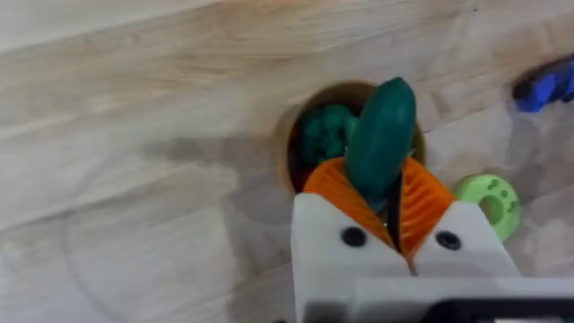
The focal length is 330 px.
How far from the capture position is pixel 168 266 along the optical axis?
34.1cm

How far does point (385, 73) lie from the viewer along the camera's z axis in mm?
437

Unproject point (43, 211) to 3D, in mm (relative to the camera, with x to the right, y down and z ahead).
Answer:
(-243, 47, 329)

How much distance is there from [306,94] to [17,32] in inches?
13.07

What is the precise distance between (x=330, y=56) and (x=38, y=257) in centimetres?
39.5

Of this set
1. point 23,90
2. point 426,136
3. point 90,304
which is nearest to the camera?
point 90,304

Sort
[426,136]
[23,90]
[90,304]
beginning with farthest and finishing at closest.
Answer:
[426,136] → [23,90] → [90,304]

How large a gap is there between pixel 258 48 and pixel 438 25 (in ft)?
0.868

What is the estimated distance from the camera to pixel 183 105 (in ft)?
1.240

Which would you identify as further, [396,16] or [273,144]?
[396,16]

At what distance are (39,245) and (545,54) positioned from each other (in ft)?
2.318

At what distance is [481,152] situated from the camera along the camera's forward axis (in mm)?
442

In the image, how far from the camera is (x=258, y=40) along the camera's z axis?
41.3cm

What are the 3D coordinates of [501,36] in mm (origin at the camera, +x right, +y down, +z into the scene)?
(324, -191, 486)

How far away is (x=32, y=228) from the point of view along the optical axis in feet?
1.064

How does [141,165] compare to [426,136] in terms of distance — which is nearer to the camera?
[141,165]

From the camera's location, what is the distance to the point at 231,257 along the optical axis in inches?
13.98

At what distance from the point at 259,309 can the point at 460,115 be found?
1.185ft

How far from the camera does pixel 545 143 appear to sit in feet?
1.530

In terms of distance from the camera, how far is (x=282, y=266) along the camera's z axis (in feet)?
1.195

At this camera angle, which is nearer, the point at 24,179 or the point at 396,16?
the point at 24,179

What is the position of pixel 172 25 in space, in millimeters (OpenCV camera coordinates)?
(-136, -169, 396)

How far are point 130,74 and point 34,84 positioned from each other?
98mm
